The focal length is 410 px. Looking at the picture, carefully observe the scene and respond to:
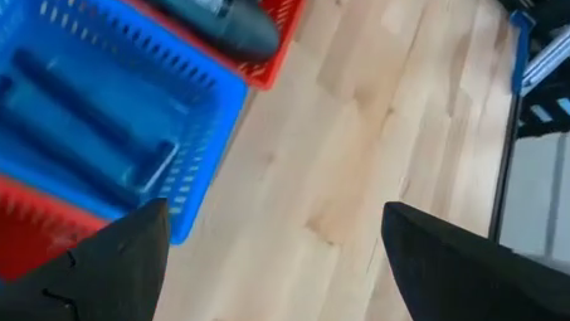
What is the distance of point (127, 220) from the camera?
0.09 metres

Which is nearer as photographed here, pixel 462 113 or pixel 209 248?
pixel 209 248

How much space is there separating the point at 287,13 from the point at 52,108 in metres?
0.19

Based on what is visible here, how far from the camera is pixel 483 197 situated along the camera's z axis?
0.52 m

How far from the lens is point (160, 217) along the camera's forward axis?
3.64 inches

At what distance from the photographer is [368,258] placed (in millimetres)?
396

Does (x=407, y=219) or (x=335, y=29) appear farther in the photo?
(x=335, y=29)

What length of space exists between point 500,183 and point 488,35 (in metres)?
0.21

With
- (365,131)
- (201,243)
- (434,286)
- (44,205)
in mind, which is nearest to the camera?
(434,286)

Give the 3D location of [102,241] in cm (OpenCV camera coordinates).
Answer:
(-3.5, 1.6, 7.5)

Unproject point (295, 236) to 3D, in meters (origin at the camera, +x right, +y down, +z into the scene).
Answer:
(0.007, 0.064, 0.353)

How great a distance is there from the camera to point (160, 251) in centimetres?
9.3

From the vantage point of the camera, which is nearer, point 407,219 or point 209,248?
point 407,219

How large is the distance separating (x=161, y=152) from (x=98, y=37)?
0.299 feet

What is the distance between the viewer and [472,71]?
56.0cm

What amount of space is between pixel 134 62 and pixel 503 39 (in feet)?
1.84

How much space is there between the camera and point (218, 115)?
27.5 cm

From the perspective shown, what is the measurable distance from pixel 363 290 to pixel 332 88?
0.19 metres

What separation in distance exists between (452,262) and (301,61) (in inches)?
13.04

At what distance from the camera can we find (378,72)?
1.482ft

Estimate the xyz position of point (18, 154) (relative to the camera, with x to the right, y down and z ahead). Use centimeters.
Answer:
(-16.7, -0.4, 23.7)

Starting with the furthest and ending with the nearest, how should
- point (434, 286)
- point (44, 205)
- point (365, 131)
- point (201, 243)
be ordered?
point (365, 131), point (201, 243), point (44, 205), point (434, 286)

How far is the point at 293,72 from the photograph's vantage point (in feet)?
1.26
